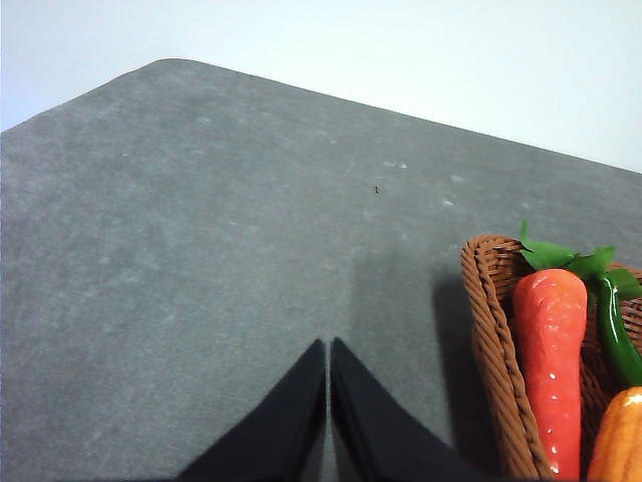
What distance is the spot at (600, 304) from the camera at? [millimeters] 298 millimeters
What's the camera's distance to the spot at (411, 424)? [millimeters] 82 millimeters
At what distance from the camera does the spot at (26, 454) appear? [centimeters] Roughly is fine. 20 centimeters
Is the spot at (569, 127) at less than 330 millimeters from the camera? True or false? false
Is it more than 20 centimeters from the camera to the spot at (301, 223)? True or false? true
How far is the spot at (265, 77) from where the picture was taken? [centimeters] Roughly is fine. 74 centimeters
